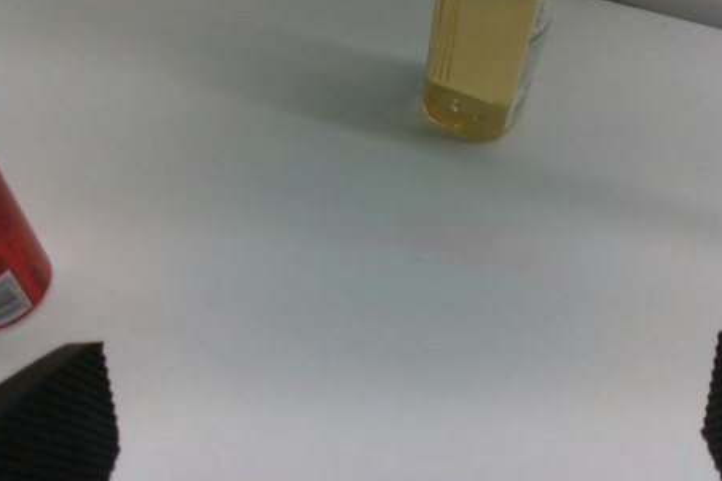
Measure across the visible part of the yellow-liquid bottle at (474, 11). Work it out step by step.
True span ≈ 6.0 cm
Endpoints: (436, 0), (543, 33)
Span in pixels = √((543 - 436)² + (33 - 0)²) = 112 px
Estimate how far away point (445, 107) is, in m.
0.447
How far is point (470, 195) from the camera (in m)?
0.427
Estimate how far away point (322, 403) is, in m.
0.342
